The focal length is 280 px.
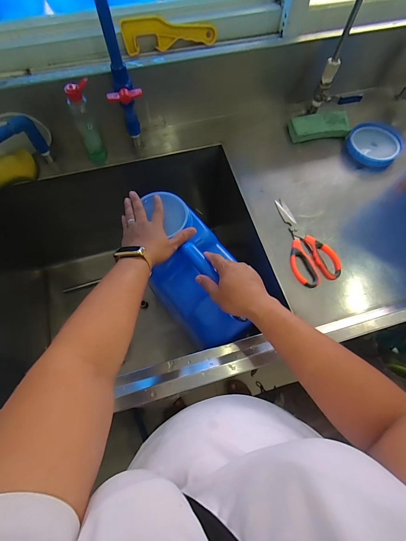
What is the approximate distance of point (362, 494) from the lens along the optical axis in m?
0.180

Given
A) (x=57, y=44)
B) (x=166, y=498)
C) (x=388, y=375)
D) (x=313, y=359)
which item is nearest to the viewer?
(x=166, y=498)

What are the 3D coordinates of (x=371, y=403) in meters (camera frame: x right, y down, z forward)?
(0.187, 0.147, 0.307)

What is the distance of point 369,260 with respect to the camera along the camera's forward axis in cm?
56.8

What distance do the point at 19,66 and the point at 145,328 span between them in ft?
2.381

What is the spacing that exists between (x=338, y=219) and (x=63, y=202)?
73.2 centimetres

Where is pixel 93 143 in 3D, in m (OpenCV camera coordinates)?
(-0.242, -0.280, 0.615)

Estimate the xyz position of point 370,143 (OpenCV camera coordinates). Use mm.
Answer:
(411, -313, 682)

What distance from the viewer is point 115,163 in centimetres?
71.2

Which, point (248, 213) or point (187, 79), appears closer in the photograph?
point (248, 213)

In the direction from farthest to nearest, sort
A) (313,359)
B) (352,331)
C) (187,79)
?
(187,79)
(352,331)
(313,359)

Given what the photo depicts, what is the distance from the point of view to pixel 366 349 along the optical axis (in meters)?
1.122

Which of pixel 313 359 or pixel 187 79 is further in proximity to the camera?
pixel 187 79

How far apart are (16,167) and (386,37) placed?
982mm

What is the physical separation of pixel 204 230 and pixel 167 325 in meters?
0.443

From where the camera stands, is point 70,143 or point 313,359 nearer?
point 313,359

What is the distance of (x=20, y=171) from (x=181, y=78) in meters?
0.441

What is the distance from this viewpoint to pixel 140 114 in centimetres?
67.0

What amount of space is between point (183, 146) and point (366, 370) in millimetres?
683

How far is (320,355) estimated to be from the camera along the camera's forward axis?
352 millimetres

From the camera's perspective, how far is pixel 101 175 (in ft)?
2.770

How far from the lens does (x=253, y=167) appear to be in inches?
25.91

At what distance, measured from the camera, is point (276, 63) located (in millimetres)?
718
